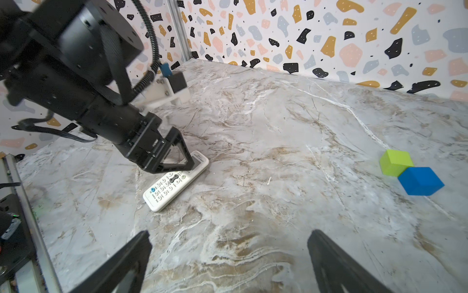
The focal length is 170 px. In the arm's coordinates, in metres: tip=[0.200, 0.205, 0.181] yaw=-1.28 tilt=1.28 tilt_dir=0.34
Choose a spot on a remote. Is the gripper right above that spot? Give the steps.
Remote: at (174, 183)
Where the gripper would land: (249, 288)
Error right in the picture ≈ -0.125 m
Error up in the picture ≈ 0.144 m
Picture right, in the arm's axes = (cos(yaw), sin(yaw)) = (cos(-1.28), sin(-1.28)) = (0.287, -0.958)
Picture up, in the arm's axes = (-sin(yaw), cos(yaw)) = (0.958, 0.287)
Move = error right * picture right + error up * picture up = -0.125 * (0.287, -0.958) + 0.144 * (0.958, 0.287) = (0.102, 0.161) m
Goal = tip + move = (0.200, 0.205) + (0.102, 0.161) = (0.302, 0.366) m
Distance to move = sqrt(0.102^2 + 0.161^2) = 0.191 m
Lined up (within 0.02 m)? 0.191 >= 0.02, so no
